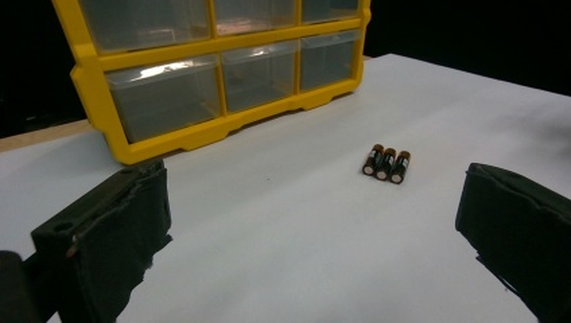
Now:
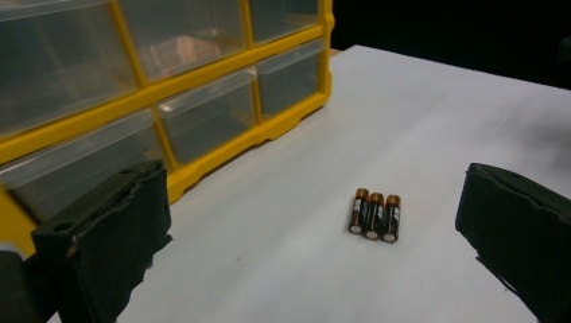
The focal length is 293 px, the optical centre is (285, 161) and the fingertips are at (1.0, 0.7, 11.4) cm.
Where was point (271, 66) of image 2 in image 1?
[313, 43]
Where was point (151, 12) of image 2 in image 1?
out of view
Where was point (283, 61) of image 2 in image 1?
[324, 40]
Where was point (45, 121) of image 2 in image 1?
[144, 46]
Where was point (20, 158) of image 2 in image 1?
[124, 69]
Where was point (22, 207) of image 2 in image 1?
[115, 108]
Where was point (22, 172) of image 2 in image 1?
[123, 80]
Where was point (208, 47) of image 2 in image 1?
[263, 24]
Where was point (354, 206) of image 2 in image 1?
[369, 154]
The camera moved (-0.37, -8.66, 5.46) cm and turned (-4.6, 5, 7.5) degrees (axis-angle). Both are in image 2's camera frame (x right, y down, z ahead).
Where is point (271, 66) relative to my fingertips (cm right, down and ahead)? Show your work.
Same point in image 1: (313, 43)
Lens distortion: small
Without the rotation = (313, 43) rotated by (4.6, -5, -7.5) degrees = (270, 14)
Parallax in y = 14 − 66 = -52 px
Pixels from centre = 14 − 161 = -147 px
Depth = (focal length × move down − pixels from centre × move ahead) ÷ parallax = (293 × (-8.66) − (-147) × 5.46) ÷ (-52) = (-2537.38 − (-802.62)) ÷ (-52) = -1734.76 ÷ (-52) = 33.4 cm
Right of the camera = (x − centre x) × depth ÷ focal length = (271 − 285) × 33.4 ÷ 293 = -1.6 cm
Down from the camera = (y − centre y) × depth ÷ focal length = (66 − 161) × 33.4 ÷ 293 = -10.8 cm
From the fingertips = (right, down, depth) − fingertips = (-1.6, -10.8, 33.4) − (1.0, 0.7, 11.4) = (-2.6, -11.5, 22.0) cm
Would the fingertips close on that exact spot? no
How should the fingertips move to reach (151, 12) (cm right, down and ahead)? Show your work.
Same point in image 1: out of view, so can't triangulate
Estimated depth ≈ 23.1 cm
Right of the camera ≈ -10.7 cm
Down from the camera ≈ -11.9 cm
From the fingertips = (right, down, depth) − fingertips = (-10.7, -11.9, 23.1) − (1.0, 0.7, 11.4) = (-11.7, -12.6, 11.7) cm
Would the fingertips close on that exact spot? no
